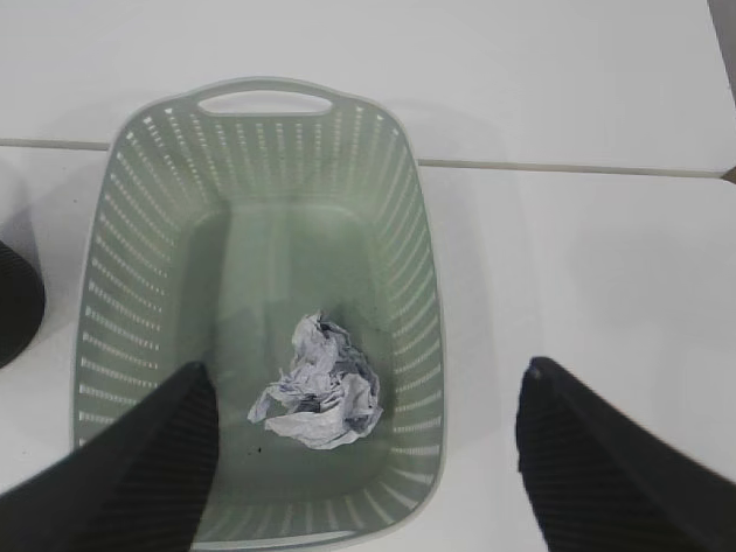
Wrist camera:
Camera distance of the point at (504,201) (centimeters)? 38.5 cm, roughly.
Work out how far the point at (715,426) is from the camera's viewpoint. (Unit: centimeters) 34.3 cm.
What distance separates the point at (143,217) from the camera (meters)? Looks like 0.313 m.
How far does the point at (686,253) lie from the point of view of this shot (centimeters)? The camera is 38.1 cm from the point at (686,253).
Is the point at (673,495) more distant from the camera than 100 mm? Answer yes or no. No.
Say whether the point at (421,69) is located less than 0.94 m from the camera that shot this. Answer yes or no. Yes.
